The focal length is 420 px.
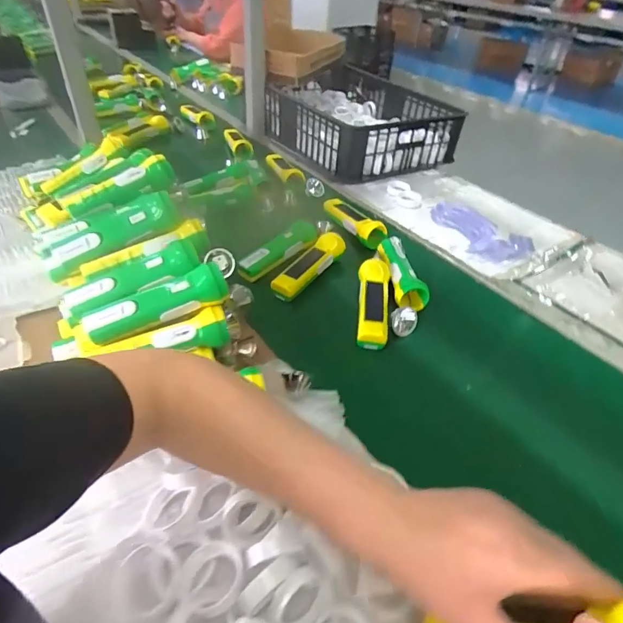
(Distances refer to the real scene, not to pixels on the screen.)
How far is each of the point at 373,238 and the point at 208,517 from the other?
57.3 centimetres

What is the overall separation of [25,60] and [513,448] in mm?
1909

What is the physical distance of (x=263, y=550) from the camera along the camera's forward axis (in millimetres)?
350

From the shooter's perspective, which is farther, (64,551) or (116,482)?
(116,482)

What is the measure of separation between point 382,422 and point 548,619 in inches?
23.13

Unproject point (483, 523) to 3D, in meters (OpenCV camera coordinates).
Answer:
(0.102, 0.125, 0.247)

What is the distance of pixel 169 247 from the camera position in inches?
21.05

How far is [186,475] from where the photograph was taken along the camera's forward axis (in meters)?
0.403

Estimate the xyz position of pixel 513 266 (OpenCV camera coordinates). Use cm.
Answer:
(37.6, -8.4, 77.6)

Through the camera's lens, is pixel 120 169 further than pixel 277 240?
No

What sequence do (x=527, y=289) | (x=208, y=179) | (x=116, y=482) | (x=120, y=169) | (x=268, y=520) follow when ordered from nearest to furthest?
(x=268, y=520)
(x=116, y=482)
(x=120, y=169)
(x=527, y=289)
(x=208, y=179)

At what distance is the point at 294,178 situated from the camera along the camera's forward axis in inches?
39.63

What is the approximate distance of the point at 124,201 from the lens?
24.57 inches

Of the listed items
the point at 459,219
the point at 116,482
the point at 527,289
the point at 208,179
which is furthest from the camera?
the point at 208,179

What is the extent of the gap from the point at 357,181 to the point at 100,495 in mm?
867

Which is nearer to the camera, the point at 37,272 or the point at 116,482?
the point at 116,482

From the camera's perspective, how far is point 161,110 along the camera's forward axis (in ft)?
4.488

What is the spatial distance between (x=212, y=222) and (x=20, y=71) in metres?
1.074

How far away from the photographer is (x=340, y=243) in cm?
73.3

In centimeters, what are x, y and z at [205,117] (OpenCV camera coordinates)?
(-32.9, -60.5, 131.5)

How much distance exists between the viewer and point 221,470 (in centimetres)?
31.4

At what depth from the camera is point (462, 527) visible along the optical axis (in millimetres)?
248

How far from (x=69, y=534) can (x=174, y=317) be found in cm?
23.4
